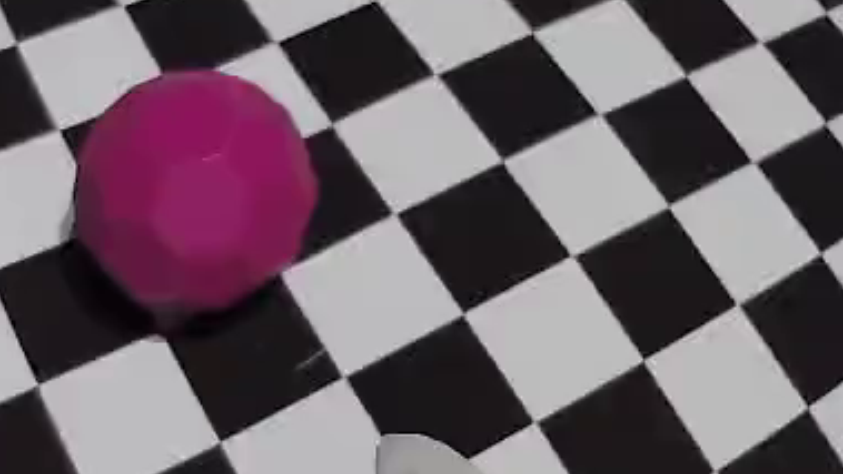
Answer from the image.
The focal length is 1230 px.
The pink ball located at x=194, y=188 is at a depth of 16 cm.
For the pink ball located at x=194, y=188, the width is 3 cm.
